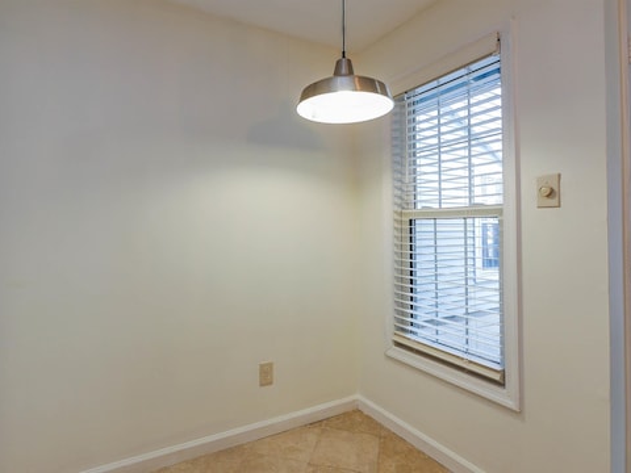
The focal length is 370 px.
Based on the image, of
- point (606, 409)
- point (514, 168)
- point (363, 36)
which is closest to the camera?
point (606, 409)

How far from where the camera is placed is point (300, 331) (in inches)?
90.7

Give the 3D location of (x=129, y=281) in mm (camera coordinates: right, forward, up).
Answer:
(-939, 1773, -229)

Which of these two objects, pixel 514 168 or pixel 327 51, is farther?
pixel 327 51

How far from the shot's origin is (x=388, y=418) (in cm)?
227

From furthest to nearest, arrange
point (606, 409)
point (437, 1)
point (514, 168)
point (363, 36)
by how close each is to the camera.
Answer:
1. point (363, 36)
2. point (437, 1)
3. point (514, 168)
4. point (606, 409)

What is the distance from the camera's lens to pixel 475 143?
1821mm

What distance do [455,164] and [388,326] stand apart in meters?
1.02

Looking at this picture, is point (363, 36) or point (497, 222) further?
point (363, 36)

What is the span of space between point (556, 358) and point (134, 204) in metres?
1.98

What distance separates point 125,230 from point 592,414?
2091mm

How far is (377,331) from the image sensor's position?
237 cm

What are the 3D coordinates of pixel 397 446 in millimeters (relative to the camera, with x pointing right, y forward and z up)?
(455, 2094, -1181)

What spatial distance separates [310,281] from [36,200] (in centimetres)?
153

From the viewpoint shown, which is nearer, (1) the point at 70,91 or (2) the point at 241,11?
(1) the point at 70,91

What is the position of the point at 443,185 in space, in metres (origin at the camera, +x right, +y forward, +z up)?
(0.67, 2.00, 0.27)

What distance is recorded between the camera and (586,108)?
1407mm

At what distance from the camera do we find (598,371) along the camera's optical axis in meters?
1.38

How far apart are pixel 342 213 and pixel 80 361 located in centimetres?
170

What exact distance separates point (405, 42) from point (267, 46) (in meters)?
0.81

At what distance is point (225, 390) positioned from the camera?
2.04 m

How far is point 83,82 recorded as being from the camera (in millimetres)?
1664

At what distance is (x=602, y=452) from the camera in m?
1.37
